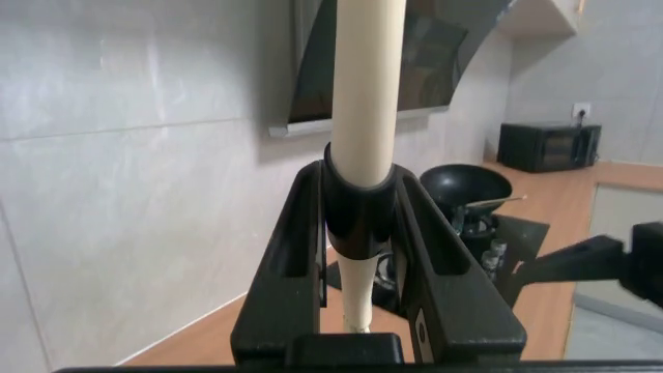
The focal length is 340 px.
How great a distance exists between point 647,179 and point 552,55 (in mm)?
733

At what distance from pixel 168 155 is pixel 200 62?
185mm

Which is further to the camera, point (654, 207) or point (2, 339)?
point (654, 207)

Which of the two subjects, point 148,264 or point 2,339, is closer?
point 2,339

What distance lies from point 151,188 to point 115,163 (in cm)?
7.7

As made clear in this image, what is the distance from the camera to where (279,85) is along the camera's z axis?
0.777m

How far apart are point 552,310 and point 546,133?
1173 millimetres

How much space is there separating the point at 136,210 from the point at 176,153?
0.409ft

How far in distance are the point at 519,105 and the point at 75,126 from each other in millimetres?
2013

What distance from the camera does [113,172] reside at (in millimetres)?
553

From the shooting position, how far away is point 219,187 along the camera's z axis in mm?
722

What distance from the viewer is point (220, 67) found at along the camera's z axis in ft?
2.174

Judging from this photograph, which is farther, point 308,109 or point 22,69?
point 308,109

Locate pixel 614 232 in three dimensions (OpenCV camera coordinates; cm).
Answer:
(123.0, 18.2, 144.7)

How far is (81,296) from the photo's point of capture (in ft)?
1.814

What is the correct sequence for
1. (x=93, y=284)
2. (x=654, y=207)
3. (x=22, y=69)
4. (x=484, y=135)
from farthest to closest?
(x=484, y=135), (x=654, y=207), (x=93, y=284), (x=22, y=69)

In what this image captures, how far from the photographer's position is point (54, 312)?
20.75 inches

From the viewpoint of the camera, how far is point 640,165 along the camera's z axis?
1.568 meters

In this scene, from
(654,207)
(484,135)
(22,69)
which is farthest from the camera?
(484,135)

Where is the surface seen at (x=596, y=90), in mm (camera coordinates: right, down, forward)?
(1274, -482, 1604)

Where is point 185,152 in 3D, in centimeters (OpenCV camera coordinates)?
(-28.0, -7.3, 64.6)

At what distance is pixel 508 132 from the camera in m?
1.787

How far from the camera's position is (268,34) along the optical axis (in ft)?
2.389
